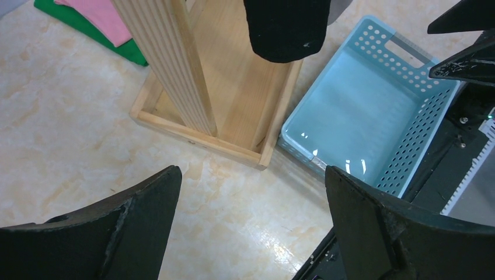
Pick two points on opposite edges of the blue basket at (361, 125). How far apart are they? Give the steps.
Actual size: about 22.7 cm
Edges: (319, 75), (426, 150)
Size in pixels = sqrt((426 - 319)^2 + (150 - 75)^2) = 131 px
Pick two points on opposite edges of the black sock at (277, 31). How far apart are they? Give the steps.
Actual size: about 8.2 cm
Edges: (249, 31), (325, 31)
Size in pixels = 325 - 249 = 76 px
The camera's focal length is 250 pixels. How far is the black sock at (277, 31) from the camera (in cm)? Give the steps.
Depth = focal length * actual size / size in pixels = 250 * 8.2 / 76 = 27.0 cm
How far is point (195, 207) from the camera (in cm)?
42.3
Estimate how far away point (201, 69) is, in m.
0.23
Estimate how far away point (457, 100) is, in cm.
51.4
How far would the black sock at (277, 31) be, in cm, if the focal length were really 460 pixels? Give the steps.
Depth = focal length * actual size / size in pixels = 460 * 8.2 / 76 = 49.6 cm
